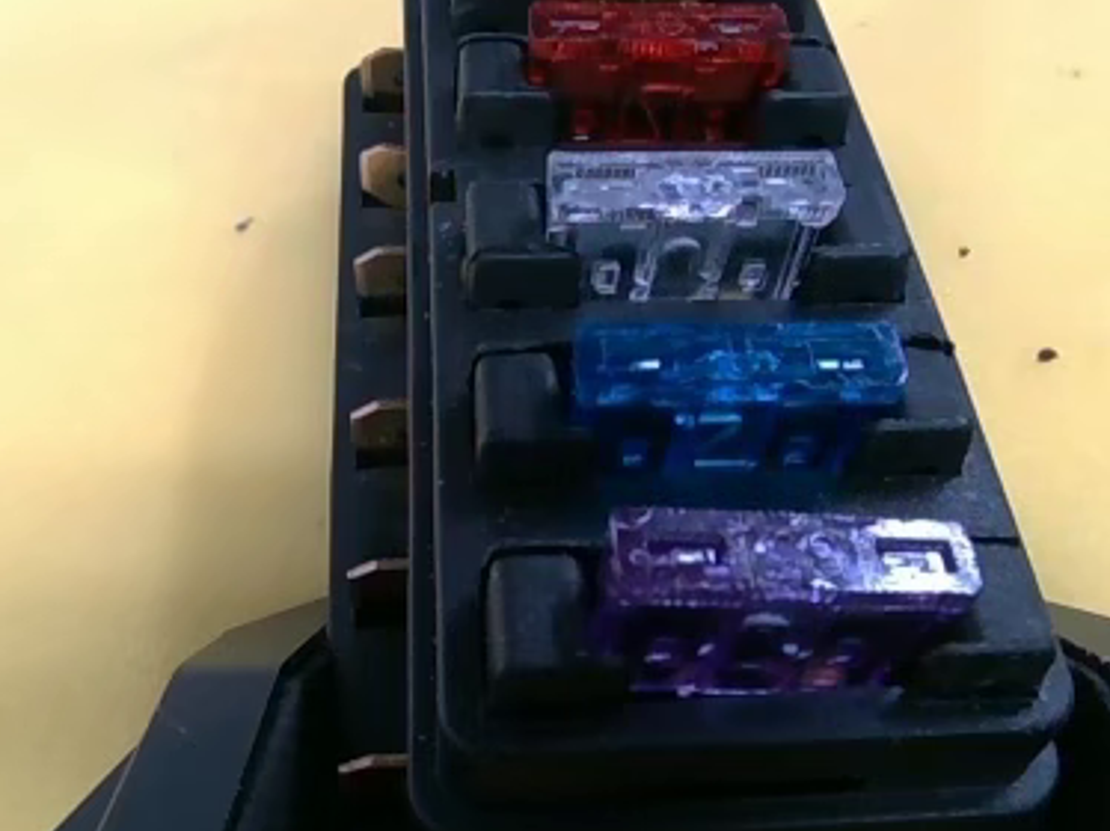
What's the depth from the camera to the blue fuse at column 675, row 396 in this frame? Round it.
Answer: 3 in.
